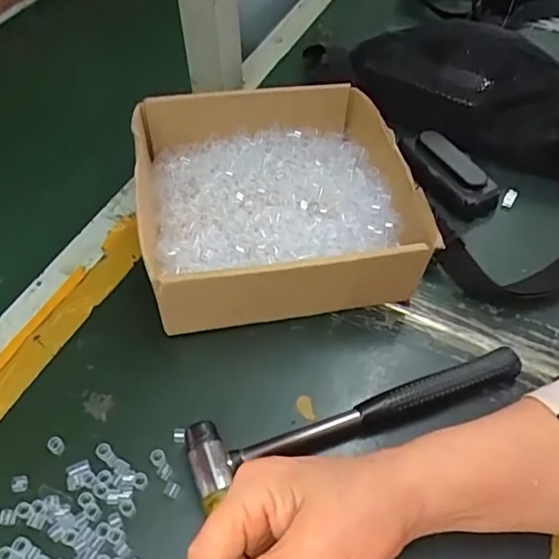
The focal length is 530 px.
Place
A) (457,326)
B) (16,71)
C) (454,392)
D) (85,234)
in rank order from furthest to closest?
(16,71) → (85,234) → (457,326) → (454,392)

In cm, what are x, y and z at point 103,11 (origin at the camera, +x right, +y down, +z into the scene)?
(-20.8, -31.7, 62.9)

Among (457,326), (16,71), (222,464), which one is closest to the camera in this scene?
(222,464)

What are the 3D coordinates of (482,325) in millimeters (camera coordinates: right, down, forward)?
(158, 36, 416)

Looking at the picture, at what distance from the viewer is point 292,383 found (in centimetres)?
38.2

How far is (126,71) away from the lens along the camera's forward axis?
0.63 m

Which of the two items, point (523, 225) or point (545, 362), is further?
point (523, 225)

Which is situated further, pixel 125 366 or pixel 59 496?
pixel 125 366

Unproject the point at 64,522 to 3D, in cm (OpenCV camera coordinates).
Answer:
(-12.8, 14.5, 31.9)

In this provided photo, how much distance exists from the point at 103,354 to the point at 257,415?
12.2 cm

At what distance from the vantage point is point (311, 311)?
1.339ft

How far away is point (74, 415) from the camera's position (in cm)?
36.1

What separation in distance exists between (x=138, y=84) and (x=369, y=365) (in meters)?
0.45

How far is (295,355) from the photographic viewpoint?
396mm

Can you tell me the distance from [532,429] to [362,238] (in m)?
0.18

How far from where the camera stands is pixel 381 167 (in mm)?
457

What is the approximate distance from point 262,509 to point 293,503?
1.5 cm

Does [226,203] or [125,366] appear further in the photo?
[226,203]

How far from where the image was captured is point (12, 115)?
2.469 feet

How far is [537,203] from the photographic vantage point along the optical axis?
0.49 m

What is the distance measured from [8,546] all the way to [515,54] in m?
0.55

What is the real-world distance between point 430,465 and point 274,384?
13.3 centimetres

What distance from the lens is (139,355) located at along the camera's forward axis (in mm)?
390
